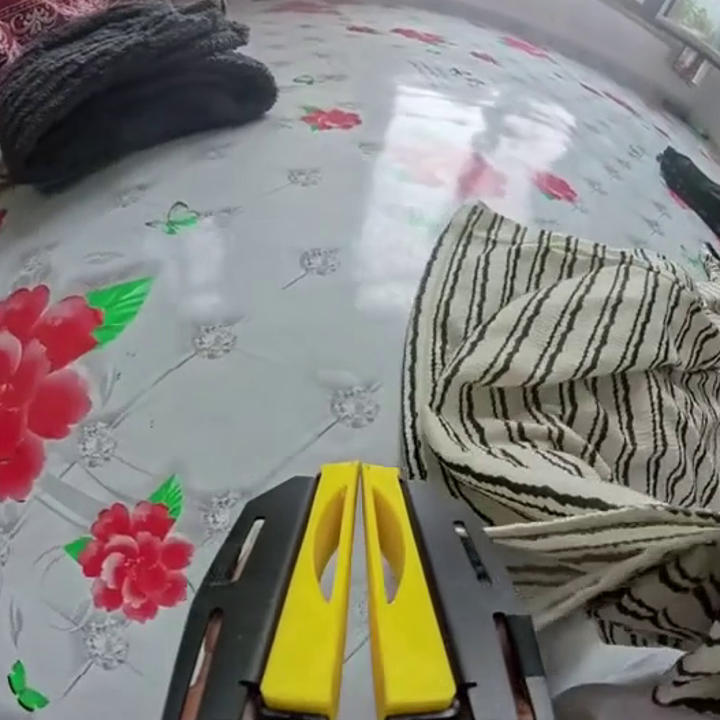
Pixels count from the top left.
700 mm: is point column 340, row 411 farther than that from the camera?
No.
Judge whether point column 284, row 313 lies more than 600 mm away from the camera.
No.
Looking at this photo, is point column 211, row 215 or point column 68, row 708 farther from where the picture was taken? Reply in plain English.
That's point column 211, row 215.
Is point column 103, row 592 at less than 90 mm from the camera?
No.
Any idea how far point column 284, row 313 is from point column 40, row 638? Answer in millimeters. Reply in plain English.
They're about 328 mm apart.
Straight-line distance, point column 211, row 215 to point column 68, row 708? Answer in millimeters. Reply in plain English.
That's roughly 463 mm.
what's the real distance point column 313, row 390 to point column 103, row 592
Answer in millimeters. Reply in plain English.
Roughly 219 mm.
